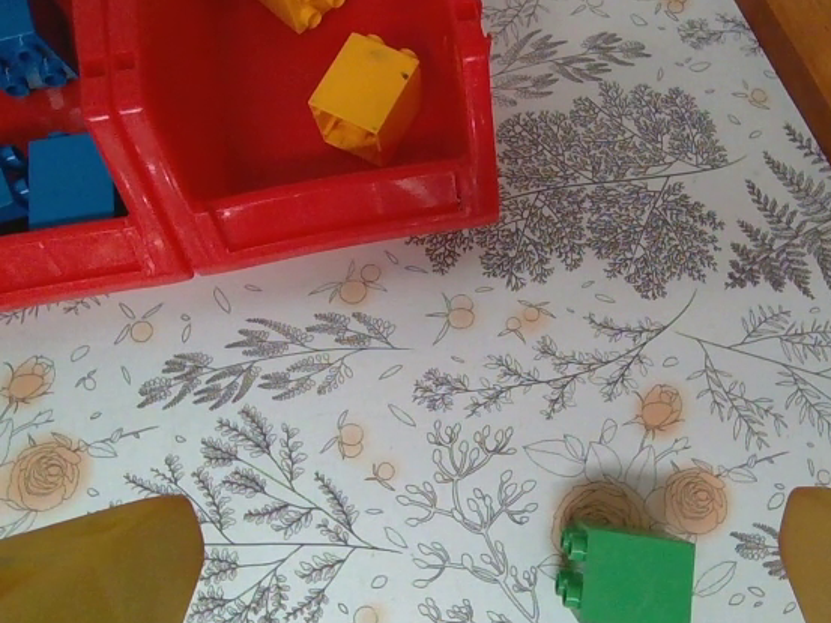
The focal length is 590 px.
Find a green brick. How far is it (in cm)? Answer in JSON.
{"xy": [630, 581], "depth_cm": 20.2}
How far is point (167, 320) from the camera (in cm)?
24.7
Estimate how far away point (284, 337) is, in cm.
24.8
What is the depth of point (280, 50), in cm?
27.6
